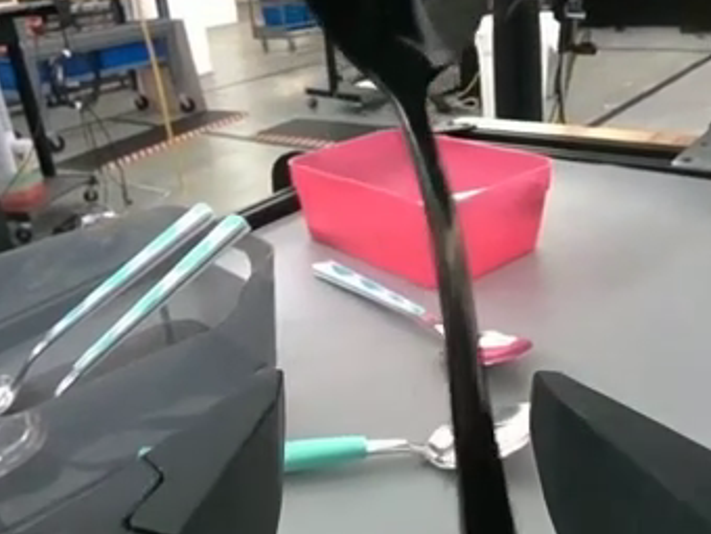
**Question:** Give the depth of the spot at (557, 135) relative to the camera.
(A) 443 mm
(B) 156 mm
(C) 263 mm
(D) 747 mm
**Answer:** D

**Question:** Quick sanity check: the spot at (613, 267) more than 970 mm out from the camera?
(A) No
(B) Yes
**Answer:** A

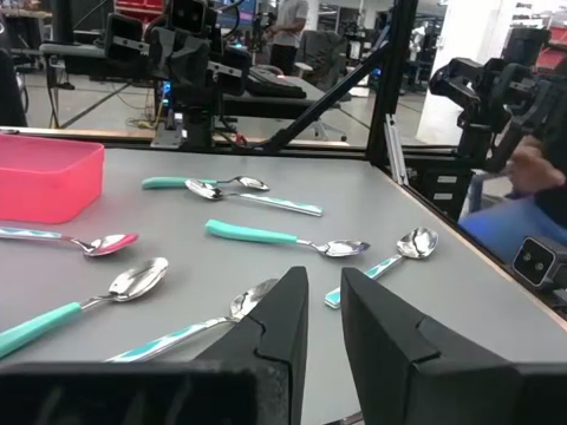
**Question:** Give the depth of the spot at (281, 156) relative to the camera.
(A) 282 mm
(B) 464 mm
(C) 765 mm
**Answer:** C

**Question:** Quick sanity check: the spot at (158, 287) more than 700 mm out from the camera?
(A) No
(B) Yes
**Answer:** A

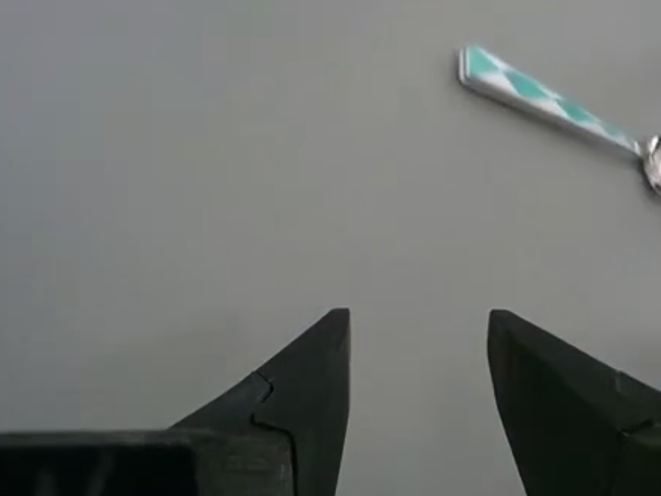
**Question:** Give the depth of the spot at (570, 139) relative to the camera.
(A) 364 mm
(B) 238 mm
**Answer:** B

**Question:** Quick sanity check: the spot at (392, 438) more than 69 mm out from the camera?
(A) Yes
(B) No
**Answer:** A

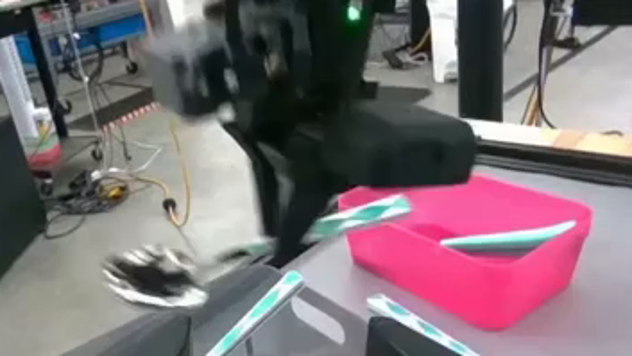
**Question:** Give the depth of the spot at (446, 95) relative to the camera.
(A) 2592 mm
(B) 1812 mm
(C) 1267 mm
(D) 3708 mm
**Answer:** D

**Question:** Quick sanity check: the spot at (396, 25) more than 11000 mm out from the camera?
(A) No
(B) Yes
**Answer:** A

